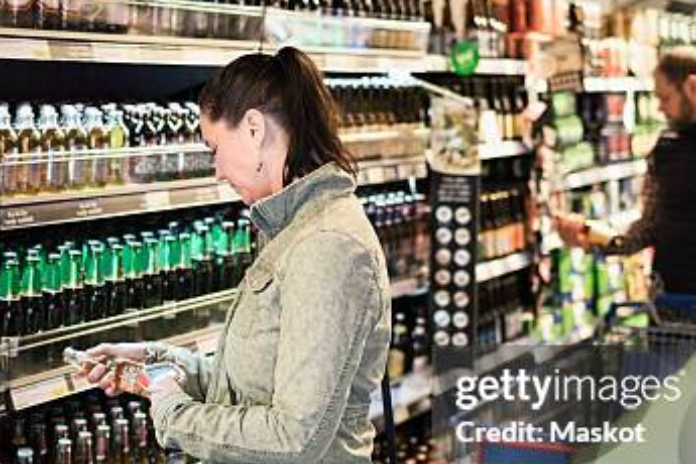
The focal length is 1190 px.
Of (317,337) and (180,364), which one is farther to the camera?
(180,364)

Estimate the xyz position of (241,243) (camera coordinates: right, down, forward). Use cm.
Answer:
(-35, 4, 388)

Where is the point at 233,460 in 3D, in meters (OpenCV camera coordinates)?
(-0.20, 0.39, 2.01)

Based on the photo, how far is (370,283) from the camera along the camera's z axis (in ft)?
6.57

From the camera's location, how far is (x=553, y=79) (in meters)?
5.42

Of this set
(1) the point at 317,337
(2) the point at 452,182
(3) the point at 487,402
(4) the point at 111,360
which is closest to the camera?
(1) the point at 317,337

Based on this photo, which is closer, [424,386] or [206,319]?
[206,319]

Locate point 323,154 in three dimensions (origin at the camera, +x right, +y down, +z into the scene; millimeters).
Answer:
(-43, -138, 2132)

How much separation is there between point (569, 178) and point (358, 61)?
2.14 meters

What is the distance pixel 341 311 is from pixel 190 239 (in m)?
1.78

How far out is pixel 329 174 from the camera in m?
2.10

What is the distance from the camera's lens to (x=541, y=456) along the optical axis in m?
3.22

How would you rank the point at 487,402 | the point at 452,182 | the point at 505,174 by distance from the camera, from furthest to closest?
the point at 505,174
the point at 452,182
the point at 487,402

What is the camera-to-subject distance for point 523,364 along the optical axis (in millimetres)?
3522

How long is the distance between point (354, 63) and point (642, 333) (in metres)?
1.32

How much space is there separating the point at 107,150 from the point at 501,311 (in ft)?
9.23

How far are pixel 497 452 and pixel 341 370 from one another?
4.66ft

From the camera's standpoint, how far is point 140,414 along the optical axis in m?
3.40

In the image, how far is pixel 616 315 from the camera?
16.3 feet

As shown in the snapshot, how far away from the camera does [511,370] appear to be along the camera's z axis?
11.2ft

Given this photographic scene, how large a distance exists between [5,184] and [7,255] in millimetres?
284

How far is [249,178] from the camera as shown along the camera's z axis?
2.14 meters

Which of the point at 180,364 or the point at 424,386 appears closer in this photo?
the point at 180,364
